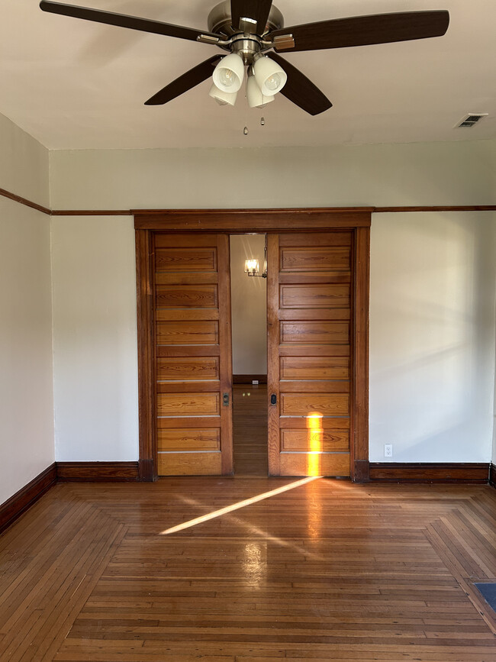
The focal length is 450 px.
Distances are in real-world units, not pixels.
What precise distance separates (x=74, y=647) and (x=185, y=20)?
10.3 ft

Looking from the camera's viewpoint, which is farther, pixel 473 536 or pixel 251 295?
pixel 251 295

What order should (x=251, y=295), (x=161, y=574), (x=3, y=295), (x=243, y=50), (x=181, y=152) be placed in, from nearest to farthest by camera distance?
(x=243, y=50) < (x=161, y=574) < (x=3, y=295) < (x=181, y=152) < (x=251, y=295)

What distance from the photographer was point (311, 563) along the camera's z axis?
2.88 m

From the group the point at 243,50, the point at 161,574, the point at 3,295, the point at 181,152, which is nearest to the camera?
the point at 243,50

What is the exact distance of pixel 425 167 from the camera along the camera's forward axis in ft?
13.3

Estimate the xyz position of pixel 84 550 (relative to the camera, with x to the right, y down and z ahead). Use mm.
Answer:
(-1099, 1475, 3051)

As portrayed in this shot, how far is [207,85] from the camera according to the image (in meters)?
2.96

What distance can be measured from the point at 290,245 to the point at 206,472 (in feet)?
7.49

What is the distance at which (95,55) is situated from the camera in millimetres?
2578

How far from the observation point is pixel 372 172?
4.07m

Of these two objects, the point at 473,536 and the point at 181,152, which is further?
the point at 181,152

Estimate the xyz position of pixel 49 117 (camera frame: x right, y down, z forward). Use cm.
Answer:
(-150, -161, 343)

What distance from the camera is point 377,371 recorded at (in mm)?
4148

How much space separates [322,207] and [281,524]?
8.78 feet

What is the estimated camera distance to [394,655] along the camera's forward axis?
2141mm

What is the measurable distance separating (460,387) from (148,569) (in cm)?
302

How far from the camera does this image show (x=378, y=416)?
13.7 ft

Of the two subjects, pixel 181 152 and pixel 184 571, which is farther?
pixel 181 152

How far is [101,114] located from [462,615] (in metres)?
3.96

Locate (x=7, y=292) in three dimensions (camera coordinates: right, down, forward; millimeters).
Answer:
(-1822, -289, 3439)

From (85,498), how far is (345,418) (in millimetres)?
2397

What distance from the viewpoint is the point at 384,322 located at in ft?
13.5
